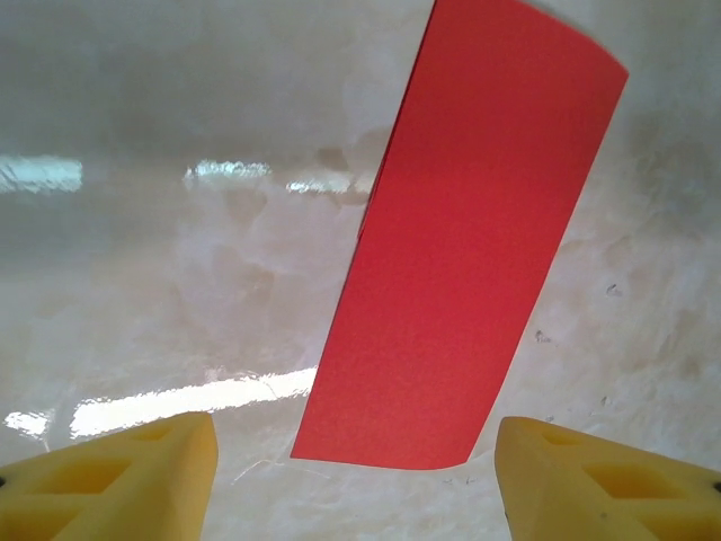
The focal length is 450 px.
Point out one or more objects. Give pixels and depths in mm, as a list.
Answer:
- paper [468,237]: 186 mm

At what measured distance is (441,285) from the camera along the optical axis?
187mm

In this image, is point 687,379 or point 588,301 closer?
point 588,301

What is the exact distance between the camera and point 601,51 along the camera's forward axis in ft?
0.627

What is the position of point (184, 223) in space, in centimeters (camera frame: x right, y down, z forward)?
(-5.3, -1.6, 13.7)

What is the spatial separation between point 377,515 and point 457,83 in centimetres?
19.1

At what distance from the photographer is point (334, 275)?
16.4 centimetres

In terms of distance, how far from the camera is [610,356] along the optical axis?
253 millimetres

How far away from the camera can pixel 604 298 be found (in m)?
0.237

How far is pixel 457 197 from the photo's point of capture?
179mm

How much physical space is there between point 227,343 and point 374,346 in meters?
0.059

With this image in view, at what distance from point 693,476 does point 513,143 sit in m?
0.146

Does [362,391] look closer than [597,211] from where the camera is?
Yes

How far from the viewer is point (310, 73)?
0.464ft

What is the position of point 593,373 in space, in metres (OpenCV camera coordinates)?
(0.136, 0.056, 0.250)

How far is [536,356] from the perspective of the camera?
225 mm

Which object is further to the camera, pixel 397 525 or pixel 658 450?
pixel 658 450

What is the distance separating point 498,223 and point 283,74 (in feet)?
0.354
